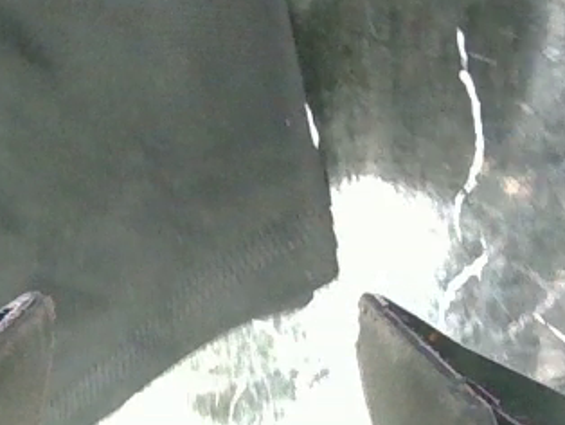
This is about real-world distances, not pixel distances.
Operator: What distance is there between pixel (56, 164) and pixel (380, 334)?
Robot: Around 10.8 cm
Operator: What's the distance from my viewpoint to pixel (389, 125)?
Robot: Around 18.3 cm
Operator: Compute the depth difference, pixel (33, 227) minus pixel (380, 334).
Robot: Around 6.8 cm
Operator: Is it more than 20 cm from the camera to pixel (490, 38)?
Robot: No
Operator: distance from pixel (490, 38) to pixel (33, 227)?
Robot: Around 13.4 cm
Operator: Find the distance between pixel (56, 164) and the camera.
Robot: Around 19.4 cm
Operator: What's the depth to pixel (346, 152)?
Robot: Around 18.7 cm
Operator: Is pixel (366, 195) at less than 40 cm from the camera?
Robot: Yes
